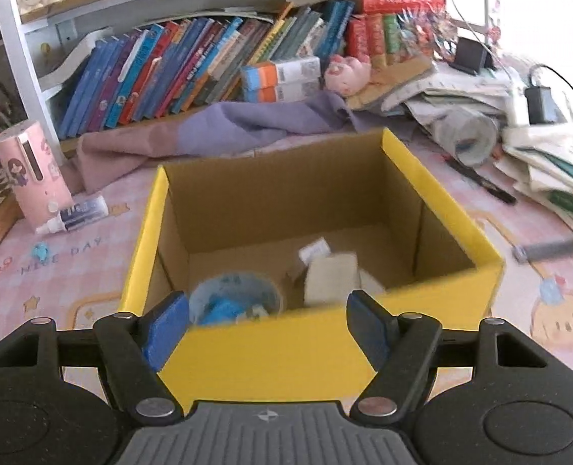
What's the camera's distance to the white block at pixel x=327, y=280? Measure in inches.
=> 11.8 inches
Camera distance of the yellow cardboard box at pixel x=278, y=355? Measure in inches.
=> 8.4 inches
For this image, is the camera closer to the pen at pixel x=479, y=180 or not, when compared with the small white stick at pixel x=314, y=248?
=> No
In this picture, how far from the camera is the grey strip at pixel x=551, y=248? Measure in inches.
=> 14.2 inches
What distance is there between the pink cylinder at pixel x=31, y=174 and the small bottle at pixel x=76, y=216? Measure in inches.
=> 3.6 inches
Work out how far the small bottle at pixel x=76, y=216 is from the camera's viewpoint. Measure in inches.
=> 18.9 inches
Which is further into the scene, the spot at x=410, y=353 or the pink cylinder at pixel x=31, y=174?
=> The pink cylinder at pixel x=31, y=174
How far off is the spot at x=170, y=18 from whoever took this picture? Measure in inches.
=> 24.3 inches
